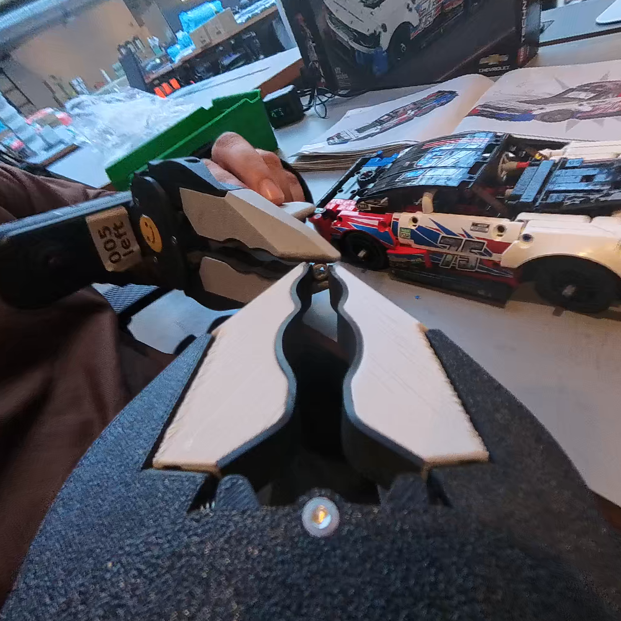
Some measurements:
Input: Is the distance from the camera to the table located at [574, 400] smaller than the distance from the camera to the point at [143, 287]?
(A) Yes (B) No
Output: A
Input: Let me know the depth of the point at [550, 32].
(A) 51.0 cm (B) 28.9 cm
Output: A
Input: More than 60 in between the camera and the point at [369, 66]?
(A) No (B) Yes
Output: A
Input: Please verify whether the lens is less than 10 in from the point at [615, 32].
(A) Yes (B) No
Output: B
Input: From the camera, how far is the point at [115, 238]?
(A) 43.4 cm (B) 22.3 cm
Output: B
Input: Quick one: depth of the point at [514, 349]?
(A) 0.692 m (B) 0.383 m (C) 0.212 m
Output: C
